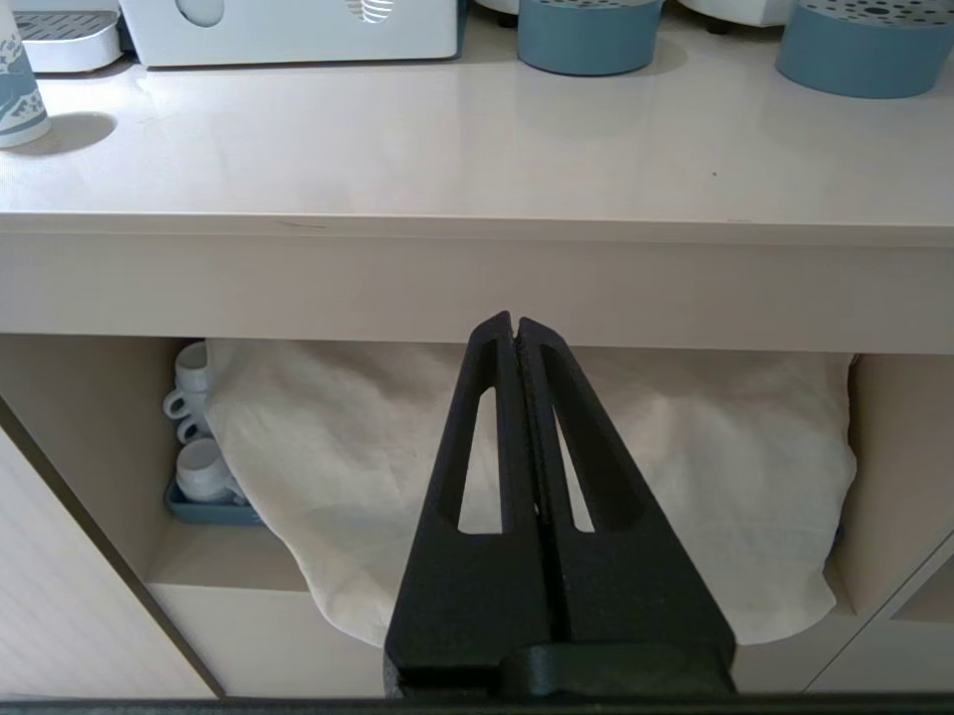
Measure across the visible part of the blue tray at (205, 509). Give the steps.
Physical size ~ 11.1 cm
Endpoints: (165, 495), (252, 525)
Size in the image = sqrt((252 - 165)**2 + (525 - 495)**2) = 92 px
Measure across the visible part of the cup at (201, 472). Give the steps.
Physical size ~ 7.9 cm
Endpoints: (187, 445), (217, 503)
Size in the image = sqrt((217 - 187)**2 + (503 - 445)**2) = 65 px
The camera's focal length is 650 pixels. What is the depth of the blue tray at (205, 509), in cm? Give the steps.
Distance from the camera = focal length * physical size / size in the image = 650 * 11.1 / 92 = 78.4 cm
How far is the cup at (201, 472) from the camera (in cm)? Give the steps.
Distance from the camera = focal length * physical size / size in the image = 650 * 7.9 / 65 = 79.0 cm
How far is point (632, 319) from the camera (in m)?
0.421
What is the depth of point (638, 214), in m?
0.374
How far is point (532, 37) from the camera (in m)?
0.539
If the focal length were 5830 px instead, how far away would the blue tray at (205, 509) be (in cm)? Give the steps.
Distance from the camera = focal length * physical size / size in the image = 5830 * 11.1 / 92 = 703.4 cm
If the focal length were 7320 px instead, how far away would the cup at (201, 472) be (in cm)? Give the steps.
Distance from the camera = focal length * physical size / size in the image = 7320 * 7.9 / 65 = 889.7 cm
